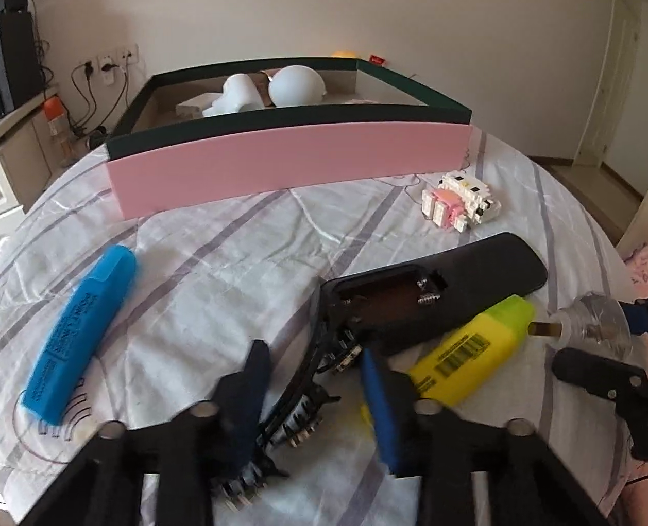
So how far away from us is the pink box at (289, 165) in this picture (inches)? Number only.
8.1
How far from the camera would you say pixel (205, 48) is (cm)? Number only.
96.4
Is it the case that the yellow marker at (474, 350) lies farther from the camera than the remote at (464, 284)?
No
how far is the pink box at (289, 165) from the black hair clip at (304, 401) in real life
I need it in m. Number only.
0.154
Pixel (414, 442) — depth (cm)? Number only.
6.7
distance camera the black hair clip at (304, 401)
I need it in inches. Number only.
4.1
